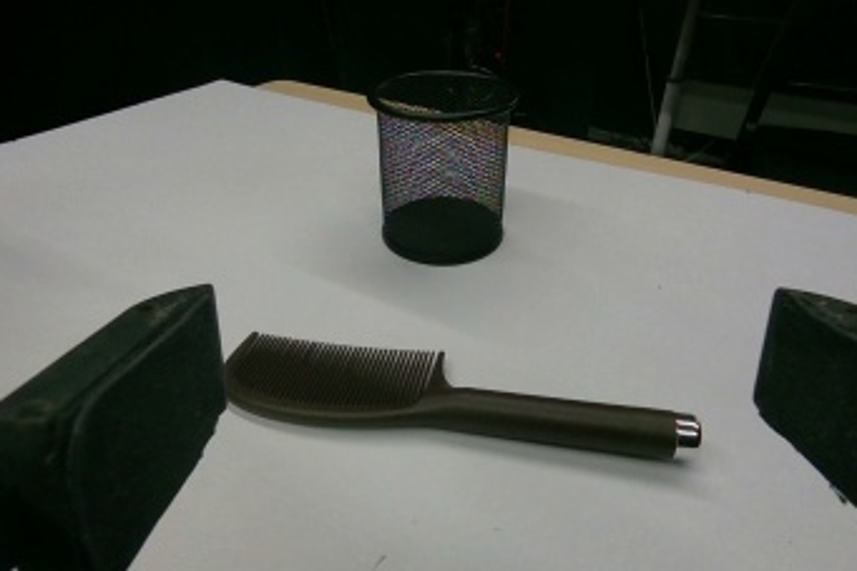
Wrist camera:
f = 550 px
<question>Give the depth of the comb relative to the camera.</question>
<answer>25.9 cm</answer>
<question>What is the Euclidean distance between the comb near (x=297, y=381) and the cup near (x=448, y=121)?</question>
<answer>15.4 cm</answer>
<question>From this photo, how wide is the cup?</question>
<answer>7.6 cm</answer>
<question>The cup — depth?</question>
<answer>29.3 cm</answer>
